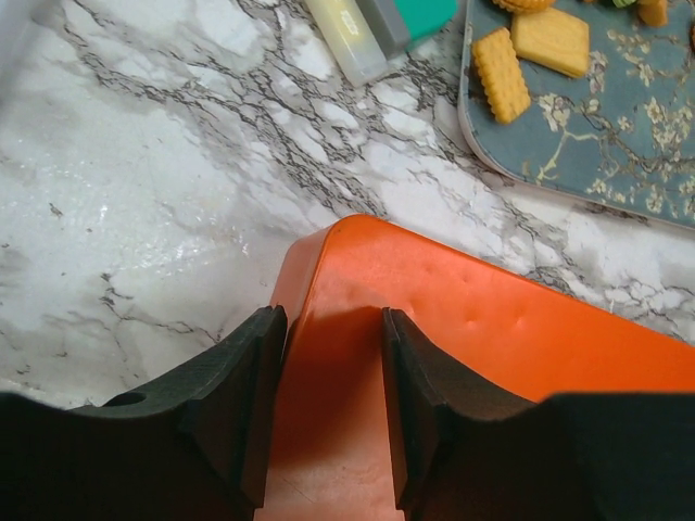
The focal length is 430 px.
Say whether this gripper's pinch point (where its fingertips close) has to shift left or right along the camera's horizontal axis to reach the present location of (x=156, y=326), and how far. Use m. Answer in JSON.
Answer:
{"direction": "left", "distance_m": 0.078}

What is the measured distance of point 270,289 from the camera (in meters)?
0.203

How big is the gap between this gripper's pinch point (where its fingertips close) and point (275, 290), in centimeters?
5.6

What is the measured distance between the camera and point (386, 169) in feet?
0.748

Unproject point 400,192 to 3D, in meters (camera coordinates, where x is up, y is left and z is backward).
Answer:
(0.040, -0.027, -0.230)

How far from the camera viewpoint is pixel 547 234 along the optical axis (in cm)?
26.6

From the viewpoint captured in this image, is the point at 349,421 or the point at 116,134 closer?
the point at 349,421

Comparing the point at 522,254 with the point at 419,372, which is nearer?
the point at 419,372

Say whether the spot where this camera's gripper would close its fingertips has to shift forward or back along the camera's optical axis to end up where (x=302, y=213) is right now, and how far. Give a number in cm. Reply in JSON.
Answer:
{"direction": "forward", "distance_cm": 6.1}

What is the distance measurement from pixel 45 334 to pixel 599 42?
1.178 feet

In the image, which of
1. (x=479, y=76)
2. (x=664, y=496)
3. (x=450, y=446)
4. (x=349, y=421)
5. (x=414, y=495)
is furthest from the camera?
(x=479, y=76)

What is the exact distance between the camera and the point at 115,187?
182mm

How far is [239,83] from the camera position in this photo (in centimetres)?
20.3

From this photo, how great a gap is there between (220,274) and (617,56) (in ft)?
0.978

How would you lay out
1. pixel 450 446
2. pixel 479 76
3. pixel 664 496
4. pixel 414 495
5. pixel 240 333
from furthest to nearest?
1. pixel 479 76
2. pixel 240 333
3. pixel 414 495
4. pixel 450 446
5. pixel 664 496

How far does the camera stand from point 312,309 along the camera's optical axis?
139 millimetres

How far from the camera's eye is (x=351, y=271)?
0.143 m

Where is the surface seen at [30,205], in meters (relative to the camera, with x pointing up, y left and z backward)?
(0.024, 0.130, -0.170)

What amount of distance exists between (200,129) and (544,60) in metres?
0.206

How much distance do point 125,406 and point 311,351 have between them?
75 mm

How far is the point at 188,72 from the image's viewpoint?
19.5cm

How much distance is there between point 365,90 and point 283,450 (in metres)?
0.180

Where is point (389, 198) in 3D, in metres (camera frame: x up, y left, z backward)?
(0.036, -0.020, -0.228)

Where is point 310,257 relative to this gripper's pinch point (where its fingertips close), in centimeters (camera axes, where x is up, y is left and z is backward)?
(2.2, 0.8, -0.5)

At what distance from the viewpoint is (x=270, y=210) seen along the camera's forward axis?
205mm

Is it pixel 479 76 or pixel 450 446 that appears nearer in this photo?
pixel 450 446

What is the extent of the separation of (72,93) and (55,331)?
100 millimetres
